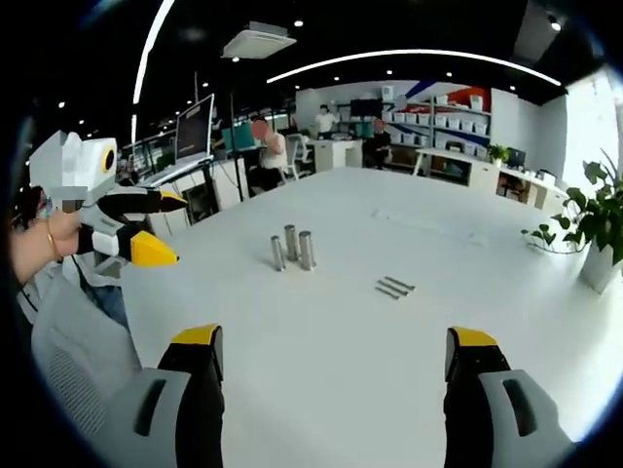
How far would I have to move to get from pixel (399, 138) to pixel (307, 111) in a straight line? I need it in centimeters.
My estimate is 290 cm.

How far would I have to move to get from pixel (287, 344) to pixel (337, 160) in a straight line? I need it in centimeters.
My estimate is 370 cm.

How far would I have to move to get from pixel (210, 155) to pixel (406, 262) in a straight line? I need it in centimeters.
My estimate is 71 cm.

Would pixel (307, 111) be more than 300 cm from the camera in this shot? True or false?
True.

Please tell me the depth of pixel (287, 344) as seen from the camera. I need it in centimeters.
Estimated at 22 cm.

